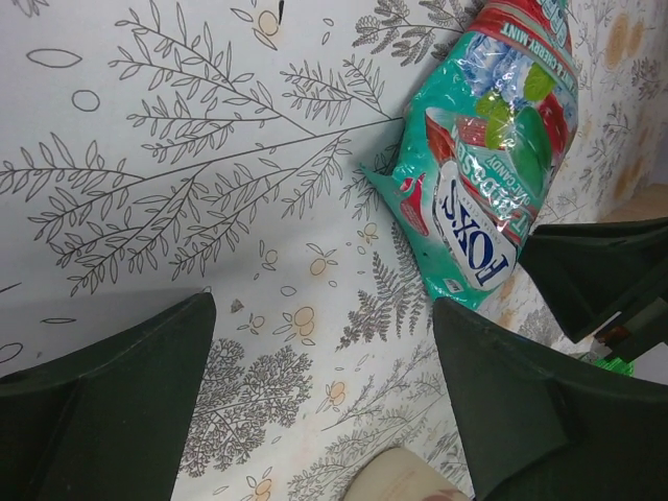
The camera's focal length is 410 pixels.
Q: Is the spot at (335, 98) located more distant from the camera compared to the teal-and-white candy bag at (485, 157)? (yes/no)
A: No.
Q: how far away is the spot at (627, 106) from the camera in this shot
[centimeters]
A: Roughly 37.8 centimeters.
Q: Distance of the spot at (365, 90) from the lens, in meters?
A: Roughly 0.168 meters.
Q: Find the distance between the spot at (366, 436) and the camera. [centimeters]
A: Roughly 26.0 centimeters.
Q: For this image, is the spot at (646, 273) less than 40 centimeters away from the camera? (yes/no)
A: Yes.
